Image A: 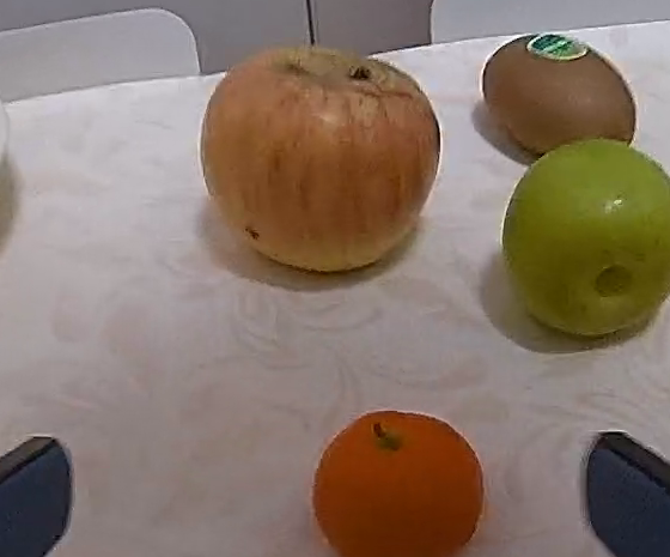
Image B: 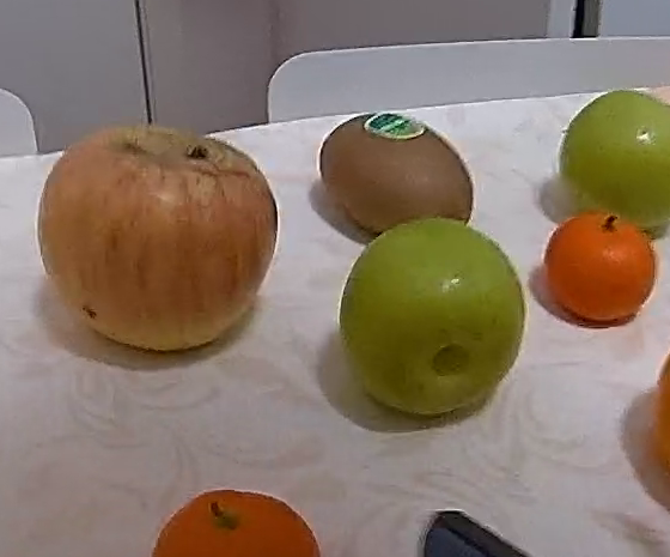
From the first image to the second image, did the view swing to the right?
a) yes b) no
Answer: a
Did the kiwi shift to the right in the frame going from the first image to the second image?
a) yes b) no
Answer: b
